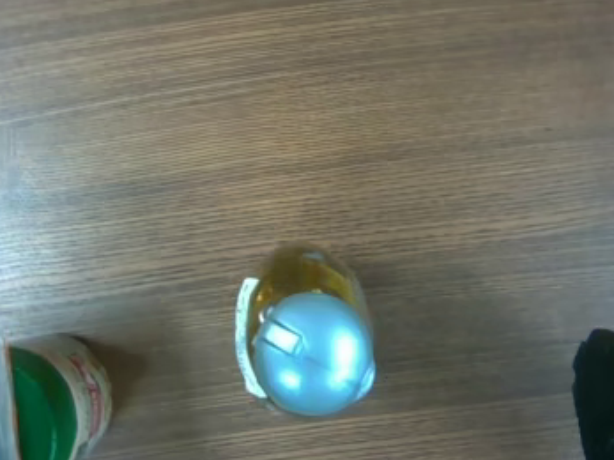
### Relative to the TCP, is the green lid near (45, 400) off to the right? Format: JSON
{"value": false}

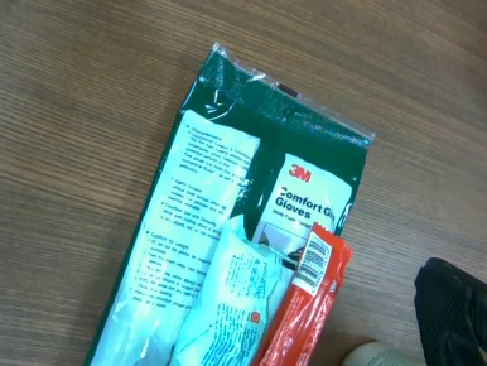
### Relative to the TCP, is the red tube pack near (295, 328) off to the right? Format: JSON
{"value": true}

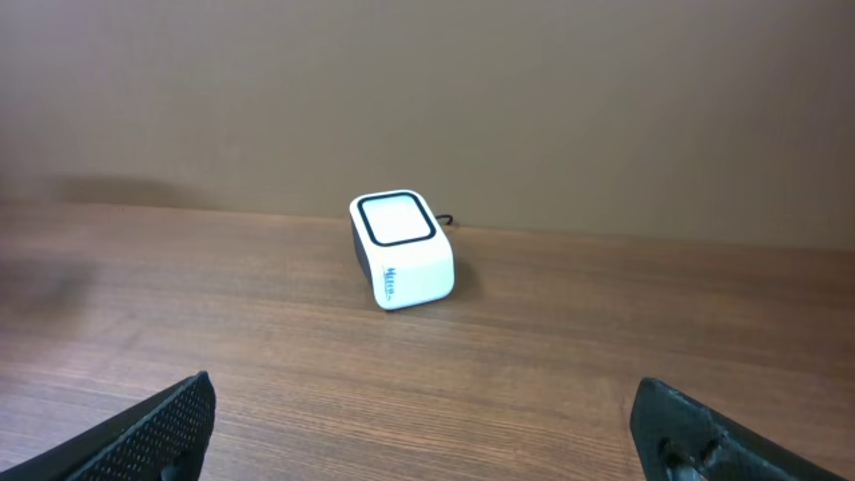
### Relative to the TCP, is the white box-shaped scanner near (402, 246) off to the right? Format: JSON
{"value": false}

